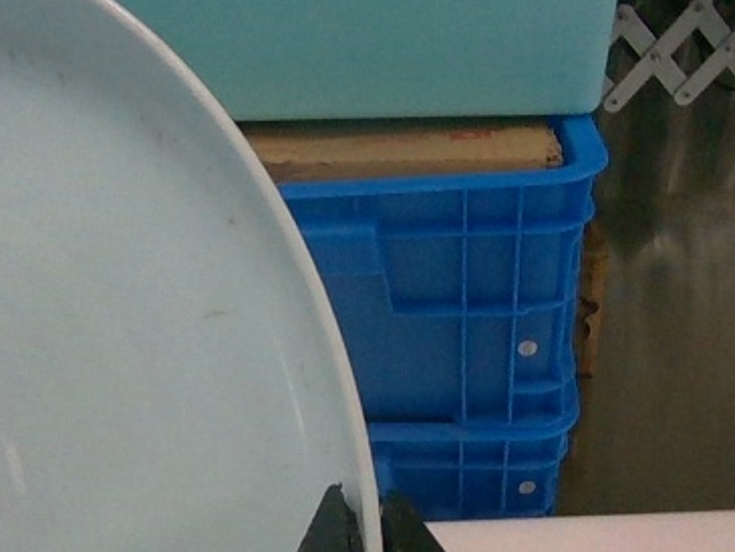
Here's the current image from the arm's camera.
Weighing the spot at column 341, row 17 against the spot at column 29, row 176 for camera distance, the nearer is the spot at column 29, row 176.
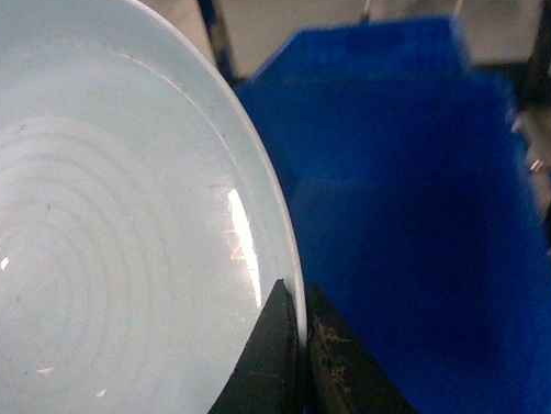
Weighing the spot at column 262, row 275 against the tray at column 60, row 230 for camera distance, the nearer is the spot at column 262, row 275.
